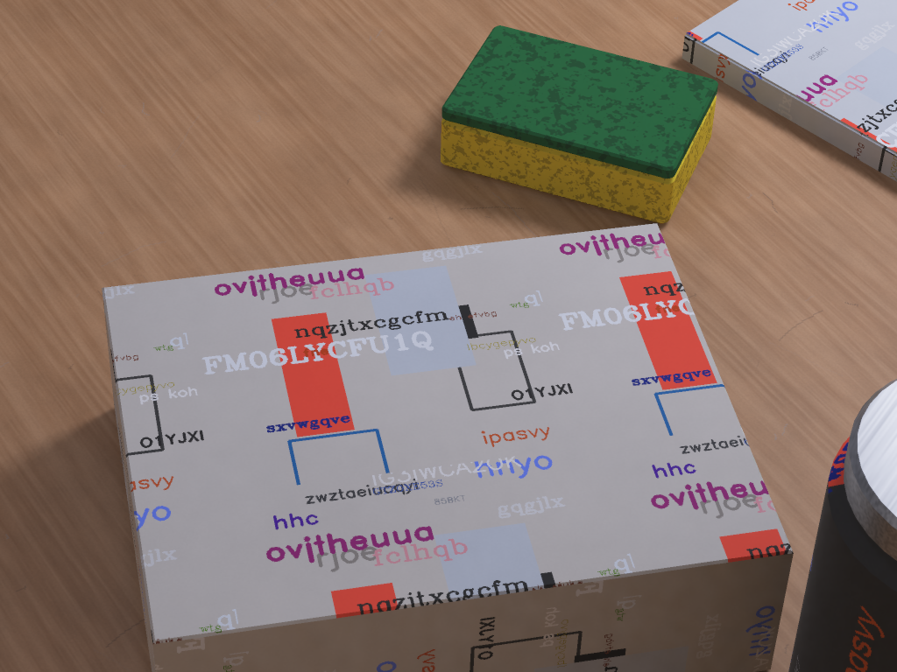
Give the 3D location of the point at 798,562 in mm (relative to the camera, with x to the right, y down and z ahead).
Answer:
(124, 80, 814)

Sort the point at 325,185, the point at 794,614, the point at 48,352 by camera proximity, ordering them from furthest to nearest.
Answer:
1. the point at 325,185
2. the point at 48,352
3. the point at 794,614

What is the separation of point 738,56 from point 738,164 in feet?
0.197

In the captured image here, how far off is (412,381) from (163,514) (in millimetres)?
102

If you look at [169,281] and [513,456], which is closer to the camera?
[513,456]

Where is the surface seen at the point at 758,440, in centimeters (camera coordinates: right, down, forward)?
(11.6, 3.9, 85.7)

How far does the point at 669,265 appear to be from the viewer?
0.835 meters

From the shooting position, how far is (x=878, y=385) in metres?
0.880

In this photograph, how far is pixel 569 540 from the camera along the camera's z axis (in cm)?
73.7

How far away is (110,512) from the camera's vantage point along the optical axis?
82.3 cm

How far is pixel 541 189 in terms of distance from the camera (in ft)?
3.134

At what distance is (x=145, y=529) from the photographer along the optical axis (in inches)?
28.95

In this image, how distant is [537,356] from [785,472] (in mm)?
113

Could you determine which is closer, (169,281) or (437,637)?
(437,637)

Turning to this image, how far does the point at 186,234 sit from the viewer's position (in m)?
0.933

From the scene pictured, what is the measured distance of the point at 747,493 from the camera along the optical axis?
2.473 feet

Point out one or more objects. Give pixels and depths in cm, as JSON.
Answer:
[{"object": "sponge", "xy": [578, 123], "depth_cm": 94.3}]

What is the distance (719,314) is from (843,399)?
0.208ft
